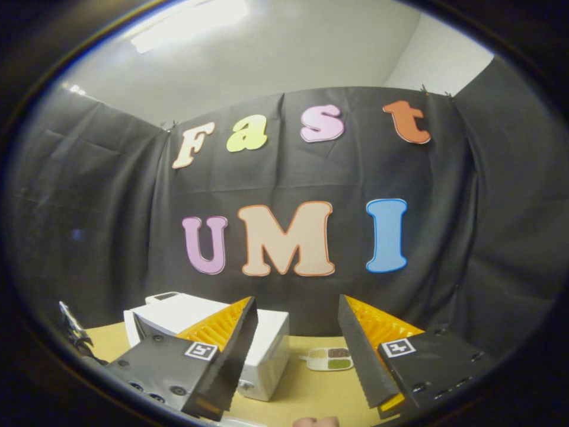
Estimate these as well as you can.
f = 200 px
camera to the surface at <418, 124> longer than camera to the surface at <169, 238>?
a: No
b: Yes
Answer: a
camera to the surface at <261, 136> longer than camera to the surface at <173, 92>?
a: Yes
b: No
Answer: b
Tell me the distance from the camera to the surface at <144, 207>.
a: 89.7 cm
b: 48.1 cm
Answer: a
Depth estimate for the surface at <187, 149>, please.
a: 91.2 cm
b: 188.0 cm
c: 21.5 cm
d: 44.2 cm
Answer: a
